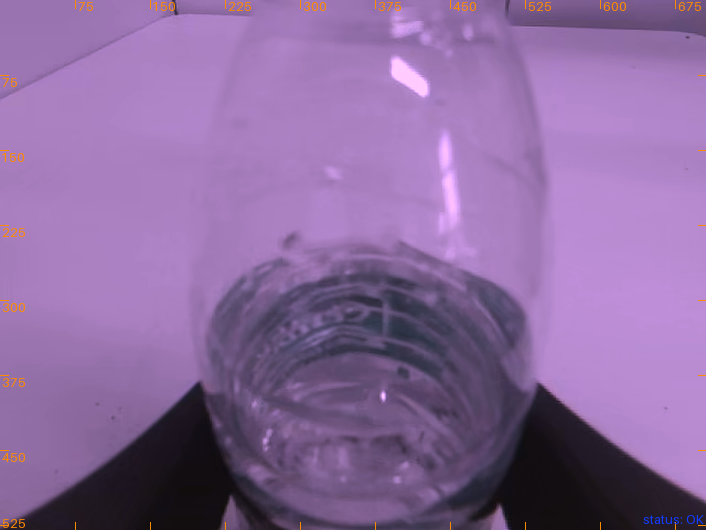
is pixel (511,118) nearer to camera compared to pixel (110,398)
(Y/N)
N
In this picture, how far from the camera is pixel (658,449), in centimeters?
17.9
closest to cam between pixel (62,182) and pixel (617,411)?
pixel (617,411)
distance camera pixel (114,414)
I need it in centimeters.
19.7
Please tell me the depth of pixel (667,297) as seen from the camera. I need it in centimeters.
23.8
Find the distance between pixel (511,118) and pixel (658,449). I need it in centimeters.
27.1
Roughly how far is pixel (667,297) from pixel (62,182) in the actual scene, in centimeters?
34.0
